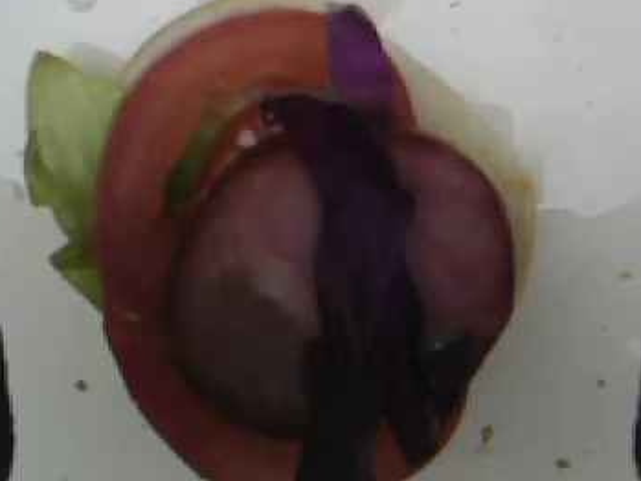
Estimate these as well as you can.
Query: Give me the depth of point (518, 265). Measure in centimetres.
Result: 18.7 centimetres
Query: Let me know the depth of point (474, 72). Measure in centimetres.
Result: 17.8 centimetres
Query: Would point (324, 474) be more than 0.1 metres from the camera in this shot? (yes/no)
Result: Yes
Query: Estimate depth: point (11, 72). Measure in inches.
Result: 7.0 inches
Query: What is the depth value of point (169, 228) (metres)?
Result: 0.156 metres
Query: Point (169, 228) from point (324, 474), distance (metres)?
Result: 0.049 metres
